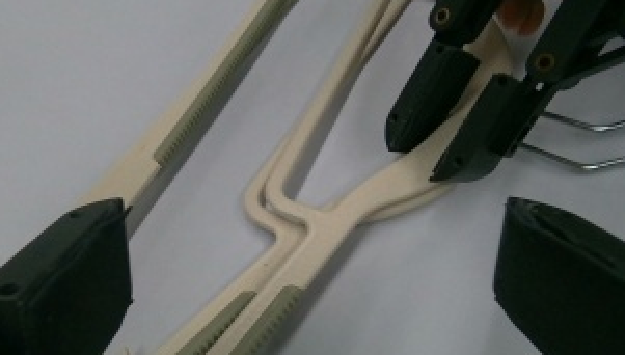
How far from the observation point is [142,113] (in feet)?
0.659

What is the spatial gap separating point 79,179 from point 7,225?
0.034 metres

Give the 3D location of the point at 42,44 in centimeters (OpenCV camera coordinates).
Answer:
(-14.5, -7.2, 23.0)

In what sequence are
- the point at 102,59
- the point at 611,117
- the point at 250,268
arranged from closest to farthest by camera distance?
1. the point at 250,268
2. the point at 611,117
3. the point at 102,59

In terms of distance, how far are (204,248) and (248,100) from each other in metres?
0.073

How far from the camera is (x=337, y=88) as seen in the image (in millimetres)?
204

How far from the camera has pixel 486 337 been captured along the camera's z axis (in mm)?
146

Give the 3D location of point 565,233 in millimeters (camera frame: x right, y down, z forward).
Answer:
(42, 10, 80)

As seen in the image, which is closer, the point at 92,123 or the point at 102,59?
the point at 92,123

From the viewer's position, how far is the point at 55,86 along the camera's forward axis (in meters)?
0.212

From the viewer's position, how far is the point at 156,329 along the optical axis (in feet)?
0.484

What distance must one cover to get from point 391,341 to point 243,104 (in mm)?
117

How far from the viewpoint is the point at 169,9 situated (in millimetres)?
241

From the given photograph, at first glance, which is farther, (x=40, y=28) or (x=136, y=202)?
(x=40, y=28)

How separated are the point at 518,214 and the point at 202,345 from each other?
0.342 ft

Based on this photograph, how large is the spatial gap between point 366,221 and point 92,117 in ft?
0.437

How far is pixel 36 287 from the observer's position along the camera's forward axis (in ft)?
0.198

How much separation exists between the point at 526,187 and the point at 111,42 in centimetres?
20.5

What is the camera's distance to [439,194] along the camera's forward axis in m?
0.172

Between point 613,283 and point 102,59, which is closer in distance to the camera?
point 613,283

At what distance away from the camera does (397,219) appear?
0.553ft

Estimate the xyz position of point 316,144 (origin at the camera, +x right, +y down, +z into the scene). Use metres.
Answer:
(0.001, -0.014, 0.189)

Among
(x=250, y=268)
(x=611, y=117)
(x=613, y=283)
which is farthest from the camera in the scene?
(x=611, y=117)
